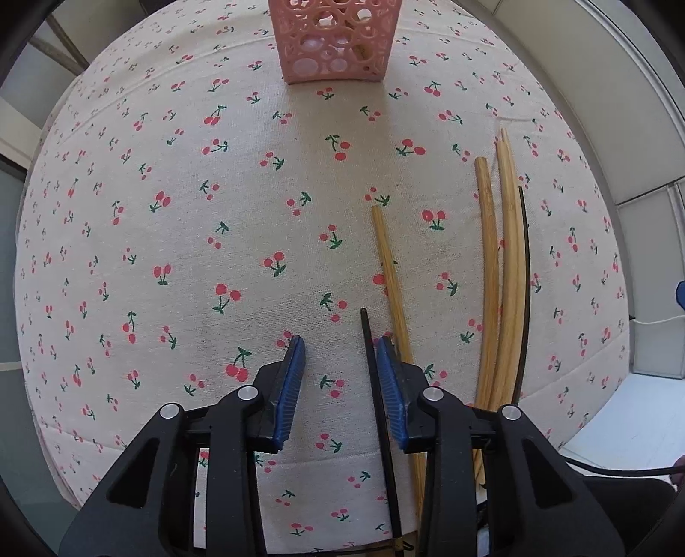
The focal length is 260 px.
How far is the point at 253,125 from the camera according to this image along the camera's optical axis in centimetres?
13.5

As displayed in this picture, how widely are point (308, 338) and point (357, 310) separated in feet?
0.090

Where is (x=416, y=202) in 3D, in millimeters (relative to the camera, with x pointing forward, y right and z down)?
(134, 39, -41)

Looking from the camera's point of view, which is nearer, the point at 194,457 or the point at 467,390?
the point at 194,457

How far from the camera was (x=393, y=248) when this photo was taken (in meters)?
0.130

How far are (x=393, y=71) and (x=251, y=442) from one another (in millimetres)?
222

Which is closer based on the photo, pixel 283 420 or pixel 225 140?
pixel 283 420

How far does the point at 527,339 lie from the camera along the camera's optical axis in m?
0.127

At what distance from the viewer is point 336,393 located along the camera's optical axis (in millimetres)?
122

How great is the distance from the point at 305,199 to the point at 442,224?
74mm

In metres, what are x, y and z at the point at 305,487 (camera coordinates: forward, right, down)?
(0.115, -0.021, 0.118)

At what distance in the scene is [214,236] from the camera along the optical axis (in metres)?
0.127

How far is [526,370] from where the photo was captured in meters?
0.127

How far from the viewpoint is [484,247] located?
132mm

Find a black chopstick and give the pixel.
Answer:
(377, 386)

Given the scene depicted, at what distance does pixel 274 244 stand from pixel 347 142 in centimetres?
7.1

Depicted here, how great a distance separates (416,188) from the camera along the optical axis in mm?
134
